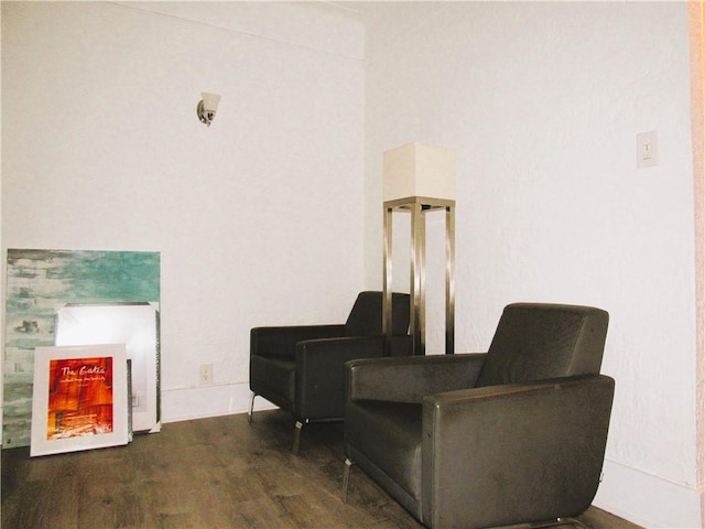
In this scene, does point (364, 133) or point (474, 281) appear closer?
point (474, 281)

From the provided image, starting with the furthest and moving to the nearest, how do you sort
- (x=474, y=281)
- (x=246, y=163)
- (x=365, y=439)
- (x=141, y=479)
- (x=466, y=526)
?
(x=246, y=163)
(x=474, y=281)
(x=141, y=479)
(x=365, y=439)
(x=466, y=526)

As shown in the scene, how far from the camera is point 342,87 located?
3.90 meters

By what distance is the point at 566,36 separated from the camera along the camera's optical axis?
7.36 feet

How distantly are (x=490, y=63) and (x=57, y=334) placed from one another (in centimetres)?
292

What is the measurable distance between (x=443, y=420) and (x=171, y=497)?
135 cm

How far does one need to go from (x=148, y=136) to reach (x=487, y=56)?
217cm

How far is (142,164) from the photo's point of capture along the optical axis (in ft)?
10.4

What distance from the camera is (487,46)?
2.73 m

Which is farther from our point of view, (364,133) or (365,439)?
(364,133)

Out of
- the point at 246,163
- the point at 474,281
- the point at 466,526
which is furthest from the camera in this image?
the point at 246,163

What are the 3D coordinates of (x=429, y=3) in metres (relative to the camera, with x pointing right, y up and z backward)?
(0.50, 1.69, -3.17)

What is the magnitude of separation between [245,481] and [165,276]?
5.00 feet

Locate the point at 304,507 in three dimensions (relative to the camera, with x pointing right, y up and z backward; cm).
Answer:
(-20, -100, -201)

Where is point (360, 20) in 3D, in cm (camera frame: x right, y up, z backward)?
(7, 192, -385)

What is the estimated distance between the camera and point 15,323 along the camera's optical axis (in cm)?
280

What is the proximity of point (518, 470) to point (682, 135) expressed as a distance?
1.33 meters

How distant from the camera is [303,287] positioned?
3.71 metres

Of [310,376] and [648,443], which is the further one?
[310,376]

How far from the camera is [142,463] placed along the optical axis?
98.3 inches

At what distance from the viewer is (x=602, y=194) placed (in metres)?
2.08

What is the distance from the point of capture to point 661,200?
1852 millimetres

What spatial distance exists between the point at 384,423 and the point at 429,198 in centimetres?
129
